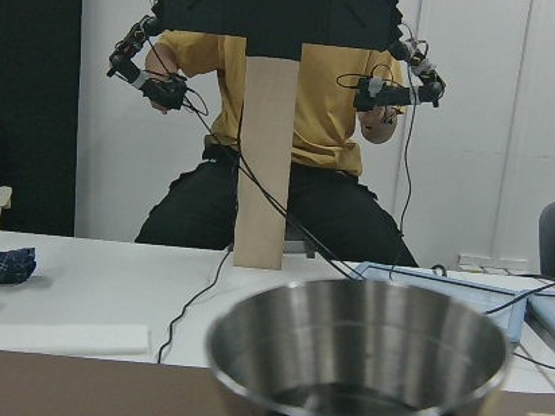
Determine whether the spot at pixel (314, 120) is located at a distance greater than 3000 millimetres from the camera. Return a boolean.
False
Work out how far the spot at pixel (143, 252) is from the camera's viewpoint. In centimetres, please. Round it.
123 centimetres or so.
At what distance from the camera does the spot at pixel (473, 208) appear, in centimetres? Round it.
The depth is 251 centimetres.
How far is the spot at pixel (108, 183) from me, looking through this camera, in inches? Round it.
Estimated at 96 inches.
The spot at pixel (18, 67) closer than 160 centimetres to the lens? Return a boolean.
False
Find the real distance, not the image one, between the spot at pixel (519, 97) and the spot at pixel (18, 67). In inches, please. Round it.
I get 73 inches.
